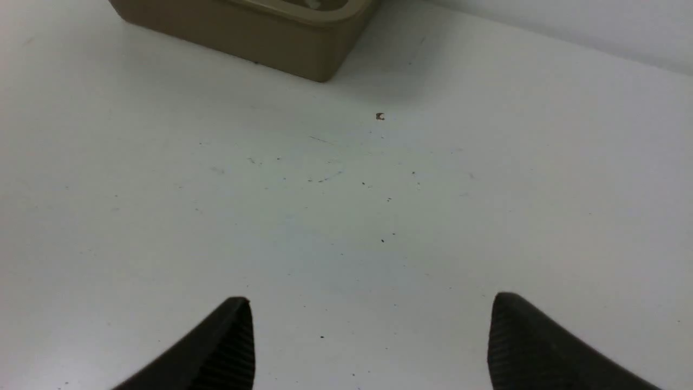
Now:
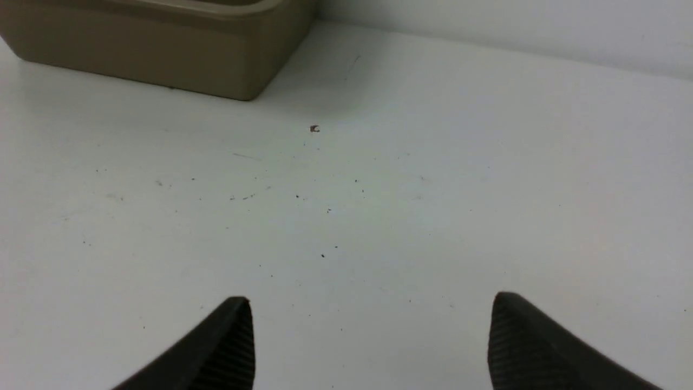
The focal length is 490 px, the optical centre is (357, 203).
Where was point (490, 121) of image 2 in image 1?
[538, 121]
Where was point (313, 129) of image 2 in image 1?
[378, 116]
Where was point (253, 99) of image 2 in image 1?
[327, 81]
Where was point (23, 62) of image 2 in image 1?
[124, 22]
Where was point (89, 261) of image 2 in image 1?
[200, 226]
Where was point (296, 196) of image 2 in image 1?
[362, 183]
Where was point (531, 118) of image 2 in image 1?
[577, 121]
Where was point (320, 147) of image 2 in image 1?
[383, 136]
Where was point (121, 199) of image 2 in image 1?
[220, 173]
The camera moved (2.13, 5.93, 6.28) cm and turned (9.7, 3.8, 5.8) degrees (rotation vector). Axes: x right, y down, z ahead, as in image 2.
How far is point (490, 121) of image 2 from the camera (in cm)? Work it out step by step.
Same point in image 1: (538, 121)
Lens distortion: small
With the camera's turn undone = (538, 121) rotated by (-9.7, -3.8, -5.8) degrees = (495, 190)
Shift in y = 190 - 121 = 69 px
Pixels from centre = 190 - 203 = -13 px
Depth = (focal length × move down - pixels from centre × move ahead) / shift = (490 × 5.93 - (-13) × 6.28) / 69 = (2905.7 - (-81.64)) / 69 = 2987.34 / 69 = 43.3 cm
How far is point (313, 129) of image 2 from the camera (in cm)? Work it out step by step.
Same point in image 1: (378, 116)
Lens distortion: small
With the camera's turn undone = (378, 116) rotated by (-9.7, -3.8, -5.8) degrees = (341, 200)
Shift in y = 200 - 129 = 71 px
Pixels from centre = 200 - 203 = -3 px
Depth = (focal length × move down - pixels from centre × move ahead) / shift = (490 × 5.93 - (-3) × 6.28) / 71 = (2905.7 - (-18.84)) / 71 = 2924.54 / 71 = 41.2 cm
